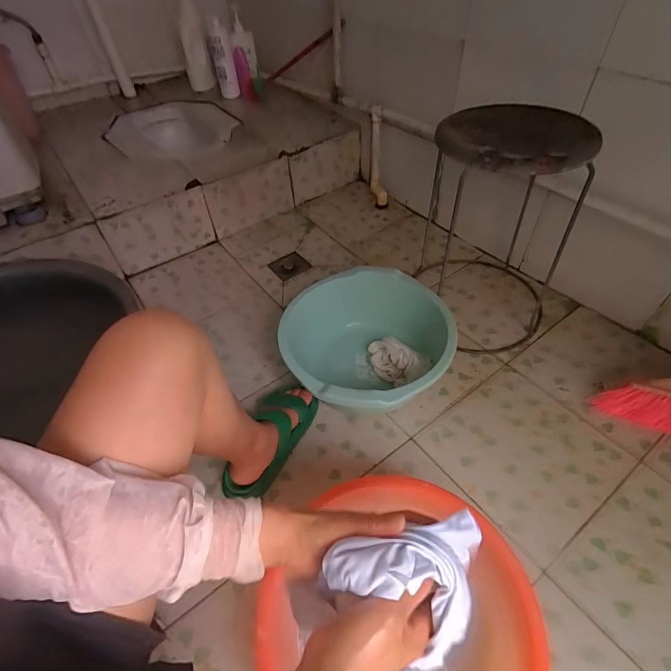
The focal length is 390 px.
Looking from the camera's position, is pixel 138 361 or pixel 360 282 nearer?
pixel 138 361

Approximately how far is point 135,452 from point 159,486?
4.4cm

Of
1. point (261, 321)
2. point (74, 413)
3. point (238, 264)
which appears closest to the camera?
point (74, 413)

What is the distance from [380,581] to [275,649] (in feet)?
0.99

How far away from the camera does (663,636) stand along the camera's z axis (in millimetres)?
575

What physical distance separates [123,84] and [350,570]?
6.580ft

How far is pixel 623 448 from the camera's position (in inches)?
30.18

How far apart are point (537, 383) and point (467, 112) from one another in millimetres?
595

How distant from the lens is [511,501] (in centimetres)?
70.6

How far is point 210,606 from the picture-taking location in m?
0.63

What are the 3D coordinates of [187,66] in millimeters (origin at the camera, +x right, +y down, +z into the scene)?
(-591, -1076, 1582)

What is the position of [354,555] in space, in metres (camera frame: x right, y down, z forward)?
(0.016, 0.178, 0.320)

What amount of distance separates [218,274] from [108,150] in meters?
0.71

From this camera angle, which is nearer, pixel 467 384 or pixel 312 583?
pixel 312 583

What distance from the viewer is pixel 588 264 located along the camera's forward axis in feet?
2.97

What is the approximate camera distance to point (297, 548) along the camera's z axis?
1.171 feet

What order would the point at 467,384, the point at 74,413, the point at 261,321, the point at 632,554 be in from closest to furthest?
1. the point at 74,413
2. the point at 632,554
3. the point at 467,384
4. the point at 261,321

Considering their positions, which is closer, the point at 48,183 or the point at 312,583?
the point at 312,583

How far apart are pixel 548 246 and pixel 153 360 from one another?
3.359ft

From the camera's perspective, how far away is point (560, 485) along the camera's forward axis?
0.72 metres

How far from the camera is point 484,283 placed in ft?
3.66

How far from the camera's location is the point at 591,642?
1.900 feet

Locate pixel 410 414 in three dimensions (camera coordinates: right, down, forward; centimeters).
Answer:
(15.8, 16.6, 83.4)
